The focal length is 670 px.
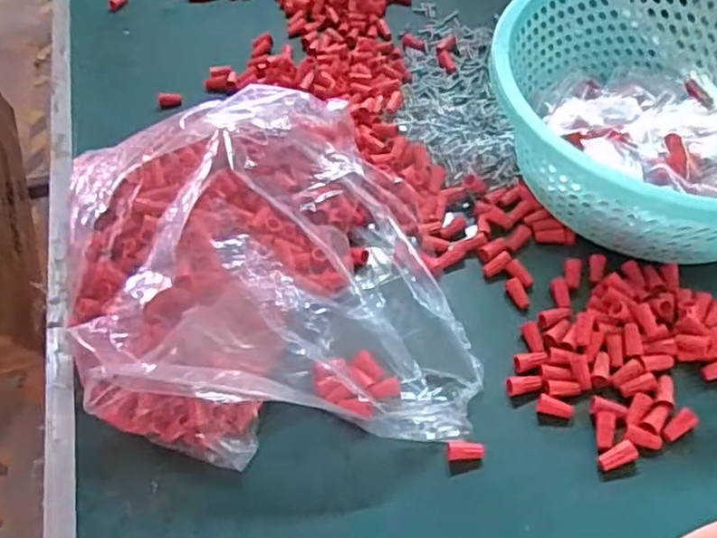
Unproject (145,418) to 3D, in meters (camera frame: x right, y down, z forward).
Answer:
(-0.141, 0.099, 0.439)

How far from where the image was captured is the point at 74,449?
0.450 metres

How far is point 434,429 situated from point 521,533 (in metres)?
0.080

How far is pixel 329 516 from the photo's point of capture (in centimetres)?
40.7

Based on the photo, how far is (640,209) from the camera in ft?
1.434

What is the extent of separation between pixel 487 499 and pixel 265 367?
163mm

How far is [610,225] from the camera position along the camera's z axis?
0.466m

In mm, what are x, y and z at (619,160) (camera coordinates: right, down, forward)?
(186, -77, 474)

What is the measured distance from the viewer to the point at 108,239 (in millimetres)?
483

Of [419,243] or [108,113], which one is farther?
[108,113]

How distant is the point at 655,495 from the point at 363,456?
0.582 feet

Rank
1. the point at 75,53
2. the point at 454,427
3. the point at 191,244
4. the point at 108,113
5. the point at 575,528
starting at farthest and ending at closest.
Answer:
the point at 75,53 → the point at 108,113 → the point at 191,244 → the point at 454,427 → the point at 575,528

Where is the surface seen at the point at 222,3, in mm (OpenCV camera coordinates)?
(-158, -309, 773)

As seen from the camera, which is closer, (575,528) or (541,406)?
(575,528)

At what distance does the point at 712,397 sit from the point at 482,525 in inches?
6.88

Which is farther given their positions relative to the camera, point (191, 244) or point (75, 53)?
point (75, 53)

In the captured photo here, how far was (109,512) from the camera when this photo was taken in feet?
1.386

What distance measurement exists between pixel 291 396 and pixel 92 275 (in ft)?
0.592

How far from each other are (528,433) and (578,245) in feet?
0.528

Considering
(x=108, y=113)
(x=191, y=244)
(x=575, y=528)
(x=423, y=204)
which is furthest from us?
(x=108, y=113)

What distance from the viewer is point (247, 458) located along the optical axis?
16.85 inches

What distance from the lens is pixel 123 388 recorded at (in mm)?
436

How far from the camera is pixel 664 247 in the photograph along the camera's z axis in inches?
18.16
